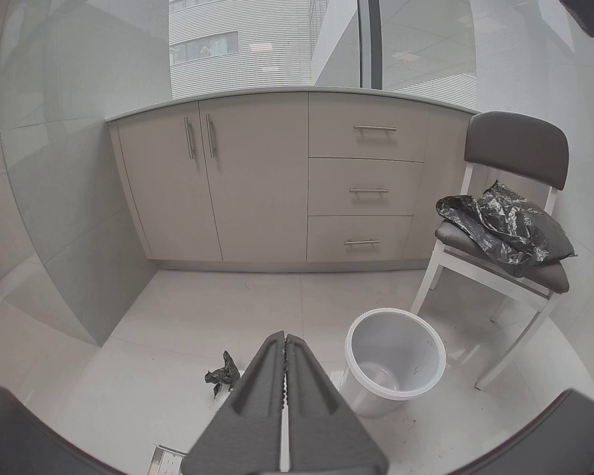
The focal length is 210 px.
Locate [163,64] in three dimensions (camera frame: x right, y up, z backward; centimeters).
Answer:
(-73.6, 98.0, -79.7)

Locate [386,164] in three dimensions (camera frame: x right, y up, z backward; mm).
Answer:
(331, 265, -705)

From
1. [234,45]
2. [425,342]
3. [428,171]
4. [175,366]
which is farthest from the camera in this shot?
[234,45]

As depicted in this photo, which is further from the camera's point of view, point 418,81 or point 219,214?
point 418,81

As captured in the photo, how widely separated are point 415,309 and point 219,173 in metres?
0.814

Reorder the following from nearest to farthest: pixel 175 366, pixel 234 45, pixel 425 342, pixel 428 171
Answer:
pixel 425 342 → pixel 175 366 → pixel 428 171 → pixel 234 45

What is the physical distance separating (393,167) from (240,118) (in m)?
0.571

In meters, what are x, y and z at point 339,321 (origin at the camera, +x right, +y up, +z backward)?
(0.166, -0.321, -0.763)

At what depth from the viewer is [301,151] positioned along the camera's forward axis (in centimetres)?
67.7

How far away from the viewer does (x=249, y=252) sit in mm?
879

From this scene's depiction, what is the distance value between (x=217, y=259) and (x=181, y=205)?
0.289 m

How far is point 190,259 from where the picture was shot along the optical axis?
88.8 cm

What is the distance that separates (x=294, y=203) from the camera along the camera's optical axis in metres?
0.774

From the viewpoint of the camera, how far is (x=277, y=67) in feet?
3.163

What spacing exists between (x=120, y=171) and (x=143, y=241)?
341mm

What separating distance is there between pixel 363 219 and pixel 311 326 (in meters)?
0.464

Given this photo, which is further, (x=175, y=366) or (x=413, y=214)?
(x=413, y=214)

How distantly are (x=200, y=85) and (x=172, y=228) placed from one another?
2.977 feet

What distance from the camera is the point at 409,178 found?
2.410 ft

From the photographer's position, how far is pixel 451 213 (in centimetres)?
50.8

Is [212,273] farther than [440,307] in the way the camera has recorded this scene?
Yes

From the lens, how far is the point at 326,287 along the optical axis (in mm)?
928

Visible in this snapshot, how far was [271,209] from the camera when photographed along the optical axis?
2.570 feet
